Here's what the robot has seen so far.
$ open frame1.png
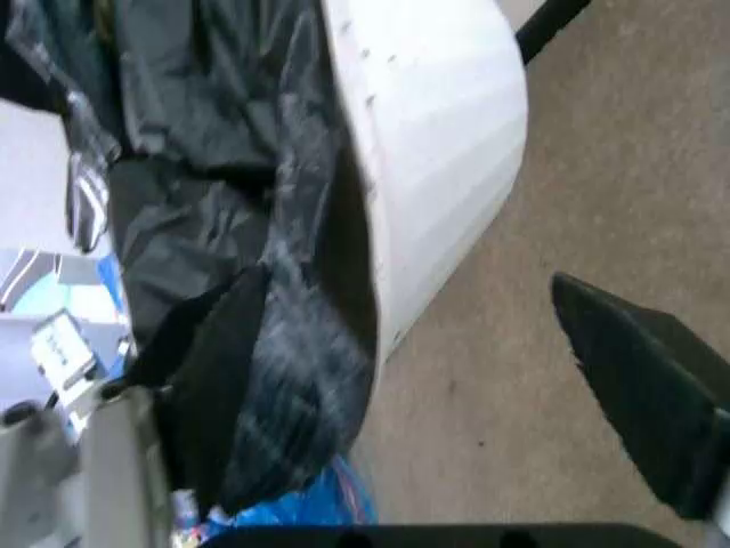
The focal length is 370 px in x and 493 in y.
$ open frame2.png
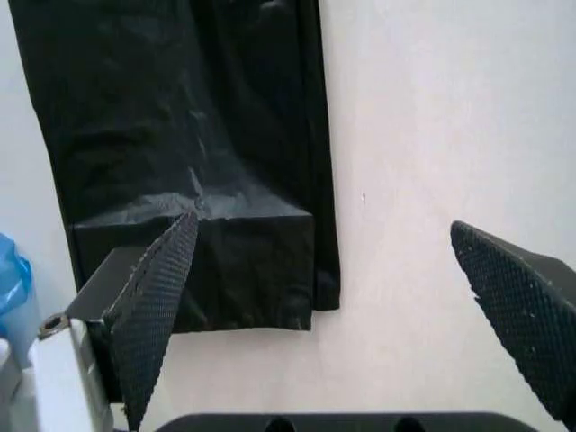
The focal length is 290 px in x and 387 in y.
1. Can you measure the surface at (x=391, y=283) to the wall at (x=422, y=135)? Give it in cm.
15.7
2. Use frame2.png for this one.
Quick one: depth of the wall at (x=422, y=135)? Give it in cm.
35.2
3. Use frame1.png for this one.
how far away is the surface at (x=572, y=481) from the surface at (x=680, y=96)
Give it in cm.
37.8
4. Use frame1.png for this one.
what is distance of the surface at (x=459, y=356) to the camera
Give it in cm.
62.2
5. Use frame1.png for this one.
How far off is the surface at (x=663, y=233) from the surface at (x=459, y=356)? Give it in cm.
30.6
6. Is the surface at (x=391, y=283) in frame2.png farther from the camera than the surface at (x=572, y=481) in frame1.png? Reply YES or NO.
NO
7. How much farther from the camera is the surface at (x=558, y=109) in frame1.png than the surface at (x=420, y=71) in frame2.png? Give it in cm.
20.3
